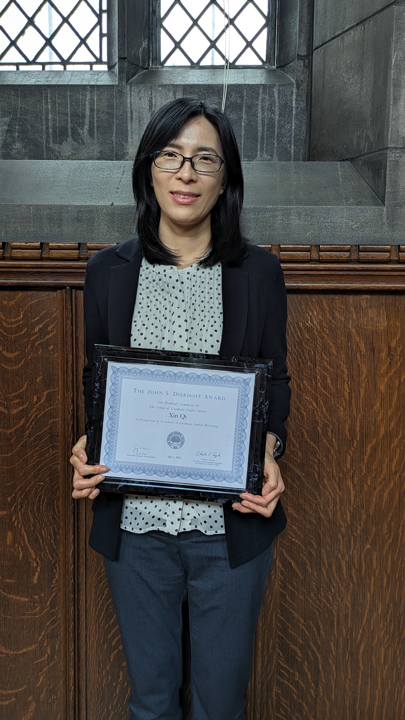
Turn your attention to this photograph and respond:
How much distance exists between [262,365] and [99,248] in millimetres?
656

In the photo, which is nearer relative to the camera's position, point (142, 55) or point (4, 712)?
point (4, 712)

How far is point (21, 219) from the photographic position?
151 centimetres

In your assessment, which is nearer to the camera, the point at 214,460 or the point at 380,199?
the point at 214,460

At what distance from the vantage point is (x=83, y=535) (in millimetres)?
1575

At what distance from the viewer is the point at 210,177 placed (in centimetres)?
107

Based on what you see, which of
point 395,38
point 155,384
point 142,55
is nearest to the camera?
point 155,384

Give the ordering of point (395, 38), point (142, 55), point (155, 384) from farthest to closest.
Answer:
point (142, 55) → point (395, 38) → point (155, 384)

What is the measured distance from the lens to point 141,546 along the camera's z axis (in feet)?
3.66

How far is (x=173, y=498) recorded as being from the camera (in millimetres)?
1072

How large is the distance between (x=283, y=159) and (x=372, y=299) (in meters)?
0.70

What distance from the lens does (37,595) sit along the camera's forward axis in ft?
5.18

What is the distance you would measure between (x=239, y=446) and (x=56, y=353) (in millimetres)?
727

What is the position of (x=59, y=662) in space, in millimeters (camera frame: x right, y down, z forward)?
(-441, 930, 1585)

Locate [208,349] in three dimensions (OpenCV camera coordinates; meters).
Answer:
(0.01, -0.02, 1.11)

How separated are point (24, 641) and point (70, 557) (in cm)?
30

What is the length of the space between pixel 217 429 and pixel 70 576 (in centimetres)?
85

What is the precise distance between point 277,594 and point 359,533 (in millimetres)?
315

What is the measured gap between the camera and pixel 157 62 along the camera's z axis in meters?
1.96

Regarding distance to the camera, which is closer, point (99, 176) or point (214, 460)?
point (214, 460)

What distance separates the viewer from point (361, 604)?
158 centimetres

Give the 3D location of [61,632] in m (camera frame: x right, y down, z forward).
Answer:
(-0.43, 0.84, 1.58)

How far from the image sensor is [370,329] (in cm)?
153
